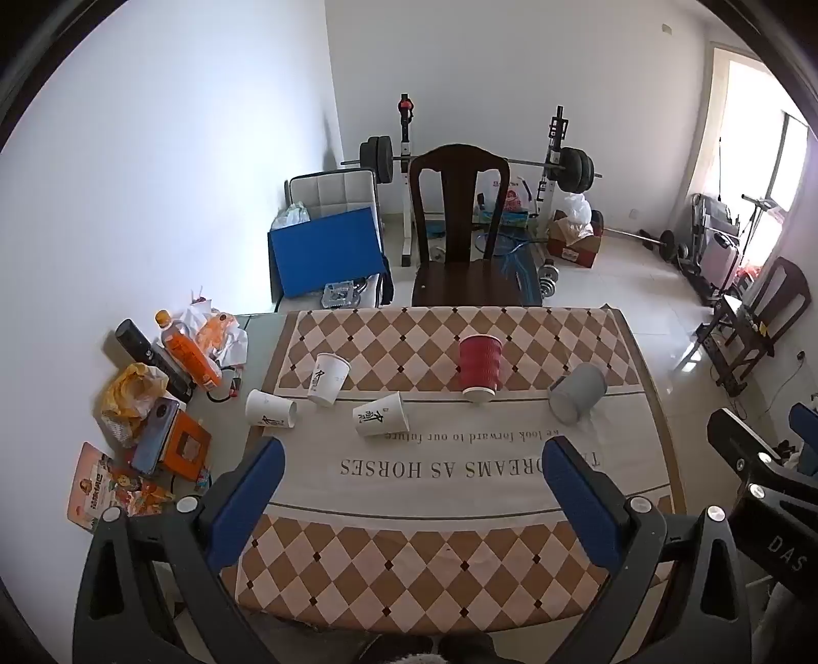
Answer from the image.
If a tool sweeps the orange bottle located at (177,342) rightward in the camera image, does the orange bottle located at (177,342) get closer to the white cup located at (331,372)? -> yes
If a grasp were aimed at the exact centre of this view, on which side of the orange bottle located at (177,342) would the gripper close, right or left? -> right
